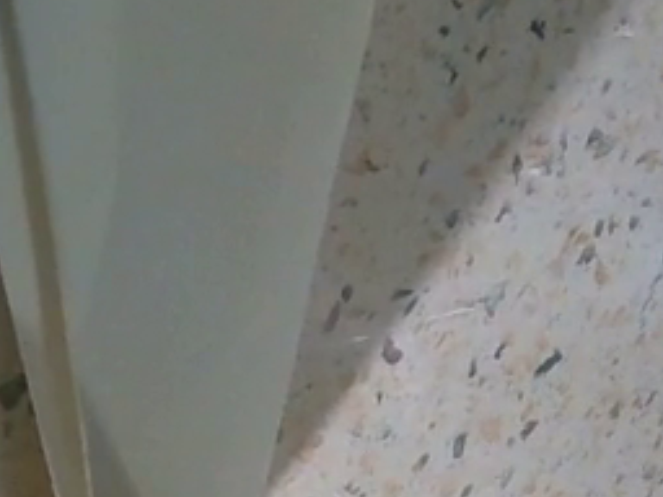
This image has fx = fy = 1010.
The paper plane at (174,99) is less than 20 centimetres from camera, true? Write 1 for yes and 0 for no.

1

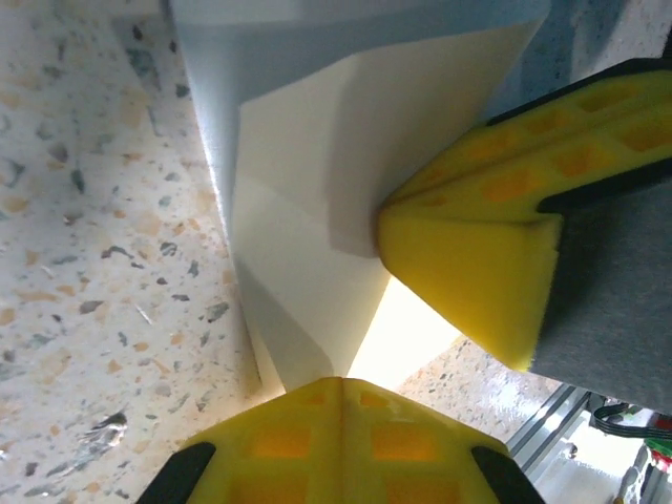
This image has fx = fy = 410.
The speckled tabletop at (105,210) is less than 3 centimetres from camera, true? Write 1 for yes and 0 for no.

0

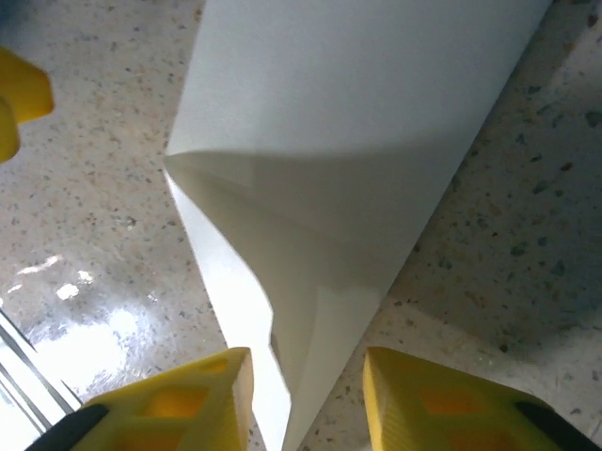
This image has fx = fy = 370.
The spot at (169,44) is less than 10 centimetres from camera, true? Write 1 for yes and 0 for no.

0

